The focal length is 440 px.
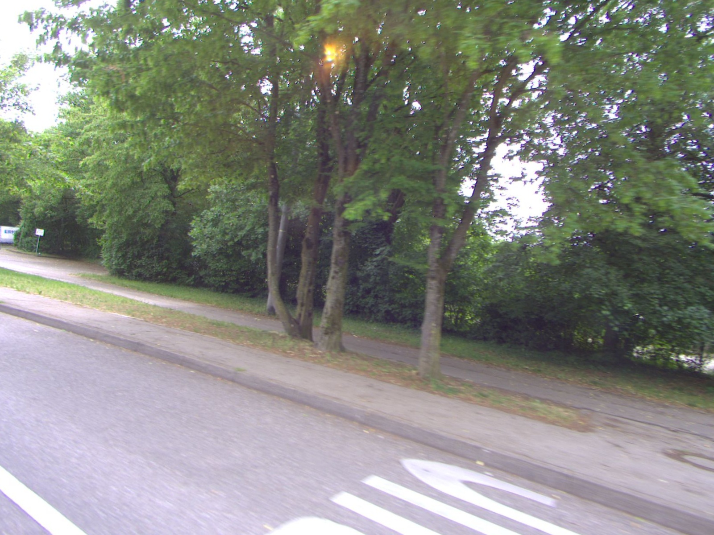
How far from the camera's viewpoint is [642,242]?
11.2 metres

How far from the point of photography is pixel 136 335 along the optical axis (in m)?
7.27

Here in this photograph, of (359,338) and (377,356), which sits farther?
(359,338)

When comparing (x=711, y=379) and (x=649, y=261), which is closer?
(x=649, y=261)

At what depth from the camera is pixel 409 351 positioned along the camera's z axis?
39.4ft

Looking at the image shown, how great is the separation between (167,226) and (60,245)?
2290cm

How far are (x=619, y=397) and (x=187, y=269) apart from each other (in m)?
19.4

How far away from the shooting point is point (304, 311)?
997 cm

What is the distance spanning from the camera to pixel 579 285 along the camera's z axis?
37.0 feet

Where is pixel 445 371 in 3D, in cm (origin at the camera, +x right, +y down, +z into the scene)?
(184, 209, 912)

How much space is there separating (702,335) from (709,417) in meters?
2.38

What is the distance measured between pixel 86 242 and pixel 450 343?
39.0 metres

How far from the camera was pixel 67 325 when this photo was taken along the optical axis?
24.6 ft

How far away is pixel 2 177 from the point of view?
15.9m

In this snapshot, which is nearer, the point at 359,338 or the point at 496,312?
the point at 359,338

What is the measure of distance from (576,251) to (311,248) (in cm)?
726

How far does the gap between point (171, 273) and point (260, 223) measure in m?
7.99

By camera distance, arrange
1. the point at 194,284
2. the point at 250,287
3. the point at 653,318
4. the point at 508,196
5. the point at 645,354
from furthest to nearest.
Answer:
the point at 194,284 → the point at 250,287 → the point at 645,354 → the point at 653,318 → the point at 508,196

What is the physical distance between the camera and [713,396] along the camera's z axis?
10440mm

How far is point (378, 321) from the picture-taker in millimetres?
16767

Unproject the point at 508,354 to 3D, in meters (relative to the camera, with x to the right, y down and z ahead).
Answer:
(4.57, 2.52, 13.29)

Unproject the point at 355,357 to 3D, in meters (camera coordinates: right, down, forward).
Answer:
(-0.04, 1.67, 8.42)

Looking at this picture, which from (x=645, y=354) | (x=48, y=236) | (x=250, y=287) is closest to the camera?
(x=645, y=354)
